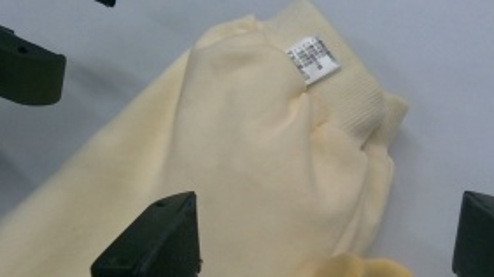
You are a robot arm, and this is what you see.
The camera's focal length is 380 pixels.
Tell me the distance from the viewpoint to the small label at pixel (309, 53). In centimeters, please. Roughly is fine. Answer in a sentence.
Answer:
The distance between the lens and the small label at pixel (309, 53) is 16 centimeters.
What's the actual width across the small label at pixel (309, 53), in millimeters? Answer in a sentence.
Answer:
The breadth of the small label at pixel (309, 53) is about 14 millimeters.
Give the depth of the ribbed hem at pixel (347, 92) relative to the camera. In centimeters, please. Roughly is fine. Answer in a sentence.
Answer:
In camera coordinates, the ribbed hem at pixel (347, 92) has a depth of 15 centimeters.
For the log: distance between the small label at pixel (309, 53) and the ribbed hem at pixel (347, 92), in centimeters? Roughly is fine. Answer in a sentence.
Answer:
The actual distance between the small label at pixel (309, 53) and the ribbed hem at pixel (347, 92) is close to 2 centimeters.
